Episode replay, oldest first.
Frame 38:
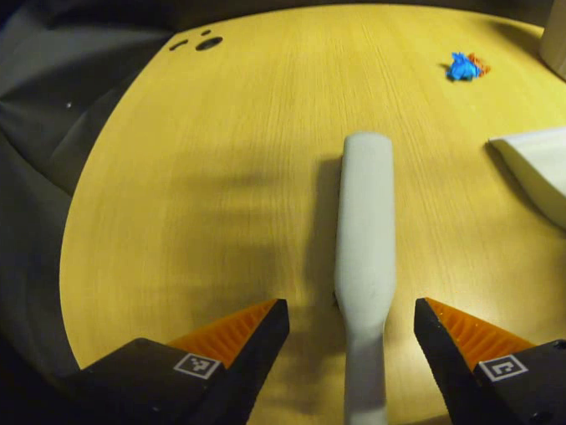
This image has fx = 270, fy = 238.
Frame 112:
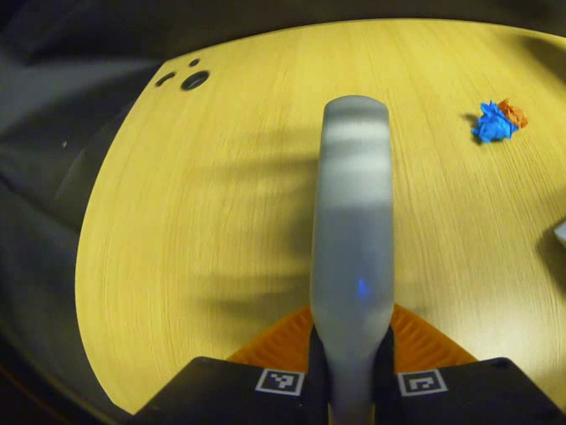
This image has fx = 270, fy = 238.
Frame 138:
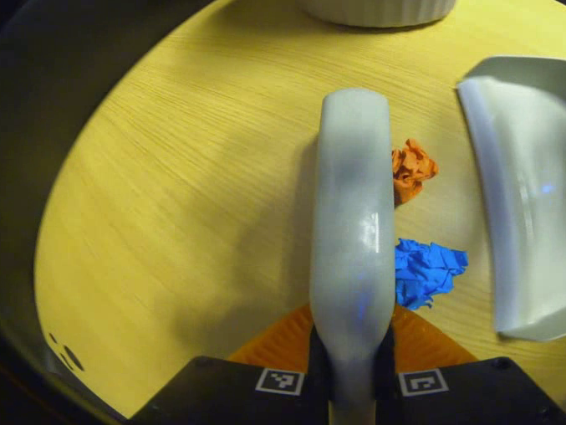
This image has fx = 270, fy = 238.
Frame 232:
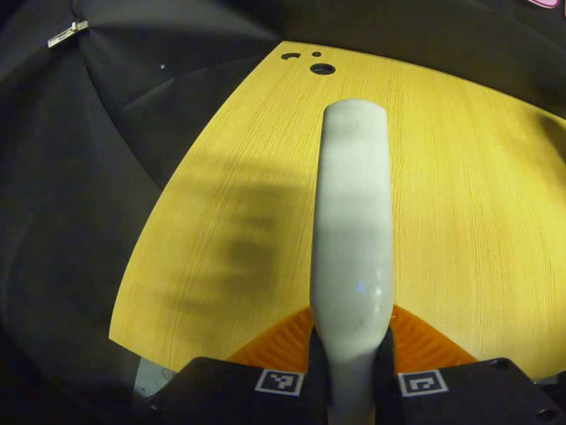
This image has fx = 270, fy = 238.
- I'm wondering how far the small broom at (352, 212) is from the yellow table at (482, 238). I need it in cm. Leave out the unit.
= 31.5
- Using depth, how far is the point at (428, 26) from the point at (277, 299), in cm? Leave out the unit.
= 69.0
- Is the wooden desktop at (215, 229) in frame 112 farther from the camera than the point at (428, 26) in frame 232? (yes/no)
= No.
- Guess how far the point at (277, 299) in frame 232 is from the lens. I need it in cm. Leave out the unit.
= 28.7
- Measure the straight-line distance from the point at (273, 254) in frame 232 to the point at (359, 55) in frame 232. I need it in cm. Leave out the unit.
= 62.9
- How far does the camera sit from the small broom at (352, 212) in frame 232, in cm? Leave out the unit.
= 11.7
